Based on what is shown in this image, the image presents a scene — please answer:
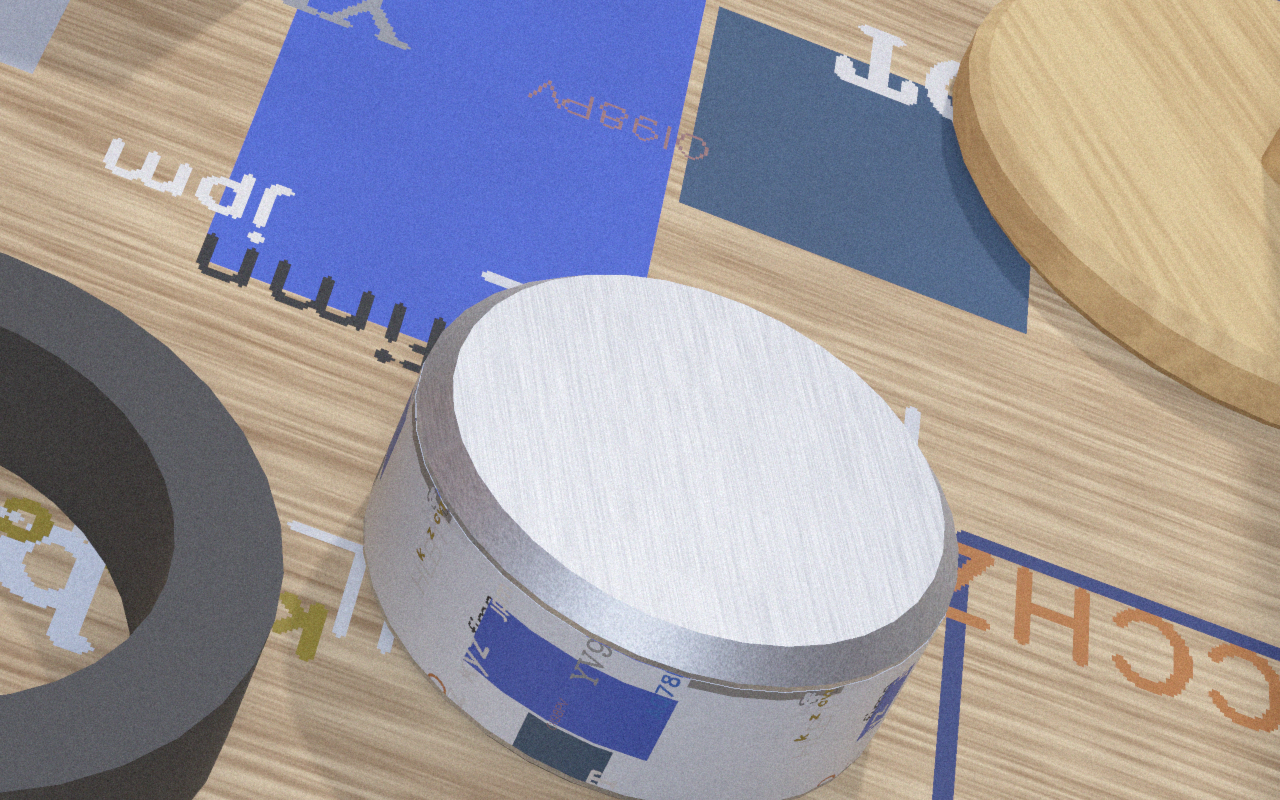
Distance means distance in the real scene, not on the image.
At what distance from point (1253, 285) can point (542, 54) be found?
13.8 cm

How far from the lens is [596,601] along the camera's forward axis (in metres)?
0.457

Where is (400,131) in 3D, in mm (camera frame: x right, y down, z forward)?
(-42, -47, 581)

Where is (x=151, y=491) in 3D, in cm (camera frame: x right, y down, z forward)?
(-6.8, 1.3, 46.3)

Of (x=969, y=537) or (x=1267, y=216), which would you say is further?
(x=1267, y=216)

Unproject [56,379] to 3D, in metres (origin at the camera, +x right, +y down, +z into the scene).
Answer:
(-0.083, -0.003, 0.472)

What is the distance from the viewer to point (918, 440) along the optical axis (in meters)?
0.568

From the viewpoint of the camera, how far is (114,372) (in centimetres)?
47.2

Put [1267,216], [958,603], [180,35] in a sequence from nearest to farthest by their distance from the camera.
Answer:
1. [958,603]
2. [180,35]
3. [1267,216]

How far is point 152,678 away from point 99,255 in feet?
0.379

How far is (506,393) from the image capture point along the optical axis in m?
0.481

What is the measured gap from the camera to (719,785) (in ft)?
1.555

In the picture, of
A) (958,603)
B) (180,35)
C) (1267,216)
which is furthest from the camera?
(1267,216)

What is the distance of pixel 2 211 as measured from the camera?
1.729 ft

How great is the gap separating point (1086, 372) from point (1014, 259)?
0.030 metres

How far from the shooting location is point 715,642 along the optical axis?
18.05 inches

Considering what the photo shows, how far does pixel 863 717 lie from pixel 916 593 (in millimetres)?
20

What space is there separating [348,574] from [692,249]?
0.118 meters

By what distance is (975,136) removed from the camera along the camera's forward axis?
63.0 cm

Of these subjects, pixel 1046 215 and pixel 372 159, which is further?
pixel 1046 215

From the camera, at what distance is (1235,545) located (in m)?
0.578

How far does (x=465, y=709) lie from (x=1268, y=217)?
0.757 ft

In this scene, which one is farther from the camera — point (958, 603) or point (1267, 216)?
point (1267, 216)
